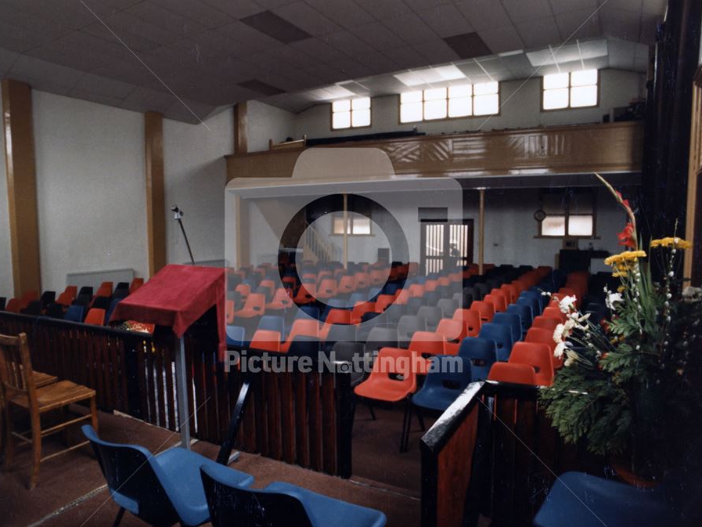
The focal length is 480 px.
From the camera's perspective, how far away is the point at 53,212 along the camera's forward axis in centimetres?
1034

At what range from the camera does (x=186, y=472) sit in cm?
253

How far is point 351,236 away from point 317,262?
6.19 feet

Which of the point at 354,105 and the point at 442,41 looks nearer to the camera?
the point at 442,41

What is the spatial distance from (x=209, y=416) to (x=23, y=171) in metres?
8.71

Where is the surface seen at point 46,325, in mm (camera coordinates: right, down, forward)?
(-2984, 605, 4605)

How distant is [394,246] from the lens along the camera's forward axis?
1645 centimetres

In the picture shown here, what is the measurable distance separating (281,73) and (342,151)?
2.44 metres

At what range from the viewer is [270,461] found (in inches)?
136

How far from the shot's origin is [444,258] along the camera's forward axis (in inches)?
619

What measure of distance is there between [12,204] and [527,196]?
43.6 feet

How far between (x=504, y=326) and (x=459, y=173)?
6.94 m

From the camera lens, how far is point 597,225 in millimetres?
13796

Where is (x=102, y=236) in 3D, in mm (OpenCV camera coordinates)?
(-6003, -645, 11389)

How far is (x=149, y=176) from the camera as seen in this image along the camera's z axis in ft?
40.7

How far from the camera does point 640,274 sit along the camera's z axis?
219cm

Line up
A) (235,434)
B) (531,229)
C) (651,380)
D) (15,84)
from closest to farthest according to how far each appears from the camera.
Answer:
(651,380) → (235,434) → (15,84) → (531,229)

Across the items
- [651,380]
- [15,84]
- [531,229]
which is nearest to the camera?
[651,380]

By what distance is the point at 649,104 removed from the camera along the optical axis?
9029 mm

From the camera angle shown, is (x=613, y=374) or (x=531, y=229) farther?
(x=531, y=229)

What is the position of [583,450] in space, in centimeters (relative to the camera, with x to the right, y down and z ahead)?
(127, 102, 261)

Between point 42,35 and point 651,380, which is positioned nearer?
point 651,380

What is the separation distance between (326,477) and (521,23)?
30.1 ft
